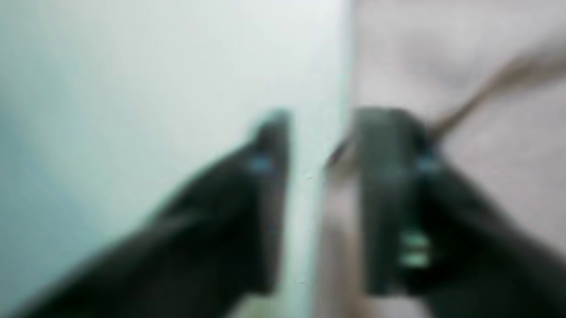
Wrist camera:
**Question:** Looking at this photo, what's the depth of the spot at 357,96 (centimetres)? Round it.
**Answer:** 19 centimetres.

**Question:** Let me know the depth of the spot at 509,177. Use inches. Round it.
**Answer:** 7 inches.

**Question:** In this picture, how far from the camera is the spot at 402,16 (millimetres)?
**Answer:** 184 millimetres.

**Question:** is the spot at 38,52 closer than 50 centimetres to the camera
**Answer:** Yes.

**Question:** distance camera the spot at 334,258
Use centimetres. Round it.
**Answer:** 20 centimetres.

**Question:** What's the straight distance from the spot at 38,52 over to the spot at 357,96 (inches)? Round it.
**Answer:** 6 inches.

